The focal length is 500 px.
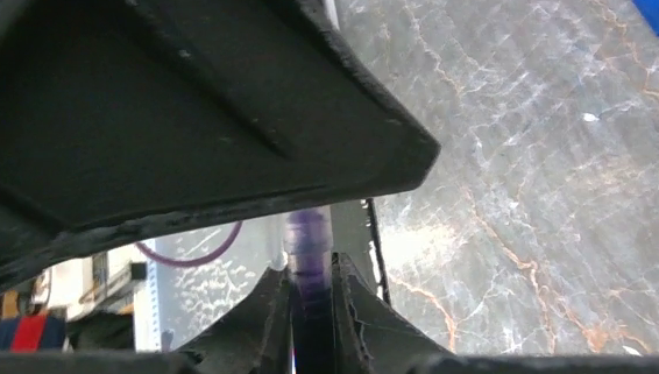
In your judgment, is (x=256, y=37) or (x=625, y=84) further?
(x=625, y=84)

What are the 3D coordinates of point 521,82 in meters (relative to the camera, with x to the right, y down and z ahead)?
(0.105, -0.057, 0.279)

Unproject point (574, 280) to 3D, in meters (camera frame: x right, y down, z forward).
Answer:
(0.121, 0.046, 0.248)

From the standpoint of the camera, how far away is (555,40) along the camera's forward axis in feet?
0.87

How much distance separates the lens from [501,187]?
0.28 meters

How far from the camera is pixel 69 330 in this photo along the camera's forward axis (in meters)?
1.00

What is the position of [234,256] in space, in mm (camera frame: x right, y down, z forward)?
(-100, 74, 528)

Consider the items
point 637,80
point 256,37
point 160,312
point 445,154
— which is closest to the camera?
point 256,37

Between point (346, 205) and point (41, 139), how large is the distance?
0.32m

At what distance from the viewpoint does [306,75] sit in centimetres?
9.8

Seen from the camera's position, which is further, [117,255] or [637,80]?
[117,255]

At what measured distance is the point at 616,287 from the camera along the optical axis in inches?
9.13

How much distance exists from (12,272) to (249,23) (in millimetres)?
55

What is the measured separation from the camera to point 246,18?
8.9 centimetres

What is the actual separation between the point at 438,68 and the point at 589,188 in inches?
4.96

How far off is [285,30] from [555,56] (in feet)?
0.70

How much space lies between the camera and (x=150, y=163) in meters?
0.08

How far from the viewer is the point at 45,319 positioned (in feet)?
3.31

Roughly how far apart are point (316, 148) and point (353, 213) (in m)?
0.28

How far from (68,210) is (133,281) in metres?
0.74

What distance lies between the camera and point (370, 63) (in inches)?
15.00

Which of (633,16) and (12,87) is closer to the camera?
(12,87)

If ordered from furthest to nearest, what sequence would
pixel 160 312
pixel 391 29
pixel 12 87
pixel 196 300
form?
pixel 160 312, pixel 196 300, pixel 391 29, pixel 12 87
